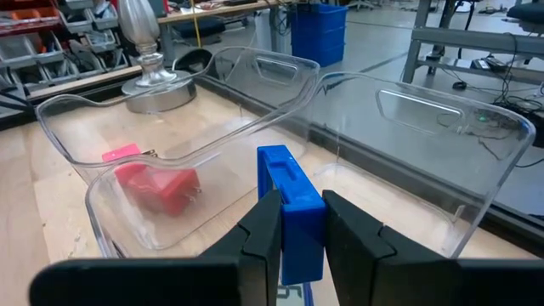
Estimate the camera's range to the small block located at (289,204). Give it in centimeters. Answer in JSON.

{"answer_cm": 9.3}

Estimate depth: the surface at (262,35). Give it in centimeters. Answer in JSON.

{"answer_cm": 307.6}

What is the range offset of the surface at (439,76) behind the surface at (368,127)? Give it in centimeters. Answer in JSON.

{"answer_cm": 225.3}

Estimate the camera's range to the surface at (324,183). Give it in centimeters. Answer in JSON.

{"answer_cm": 30.2}

